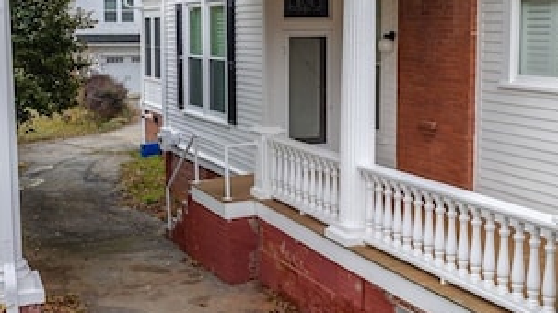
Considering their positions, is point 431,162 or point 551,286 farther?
point 431,162

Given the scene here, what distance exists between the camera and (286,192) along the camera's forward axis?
8.67 m

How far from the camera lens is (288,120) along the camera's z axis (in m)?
10.5

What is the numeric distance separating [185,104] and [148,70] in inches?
215

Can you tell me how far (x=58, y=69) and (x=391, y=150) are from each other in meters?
5.99

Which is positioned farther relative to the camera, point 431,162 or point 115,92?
point 115,92

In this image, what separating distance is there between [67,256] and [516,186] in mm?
5963

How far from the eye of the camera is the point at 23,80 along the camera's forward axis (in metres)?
10.7

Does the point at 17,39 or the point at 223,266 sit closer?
the point at 223,266

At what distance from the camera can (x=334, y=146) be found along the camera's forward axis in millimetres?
10631

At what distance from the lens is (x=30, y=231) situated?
38.9 feet

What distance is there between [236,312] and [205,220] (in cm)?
182

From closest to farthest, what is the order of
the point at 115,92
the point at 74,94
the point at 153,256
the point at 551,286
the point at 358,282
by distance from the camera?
the point at 551,286 < the point at 358,282 < the point at 153,256 < the point at 74,94 < the point at 115,92

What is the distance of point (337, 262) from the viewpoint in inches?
288

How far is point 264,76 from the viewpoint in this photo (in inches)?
403

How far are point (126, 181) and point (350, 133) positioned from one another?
9741 mm

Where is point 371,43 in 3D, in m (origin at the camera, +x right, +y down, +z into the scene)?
(0.85, -1.05, 7.05)

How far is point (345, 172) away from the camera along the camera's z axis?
7168mm

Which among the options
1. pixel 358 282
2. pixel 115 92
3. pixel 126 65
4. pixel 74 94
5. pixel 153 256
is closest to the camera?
pixel 358 282

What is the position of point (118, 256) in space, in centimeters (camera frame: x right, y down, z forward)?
(-217, 135, 1034)

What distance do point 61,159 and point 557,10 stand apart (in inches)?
590

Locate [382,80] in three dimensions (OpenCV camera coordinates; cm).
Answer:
(124, -93, 924)

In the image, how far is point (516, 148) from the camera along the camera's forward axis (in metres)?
7.45
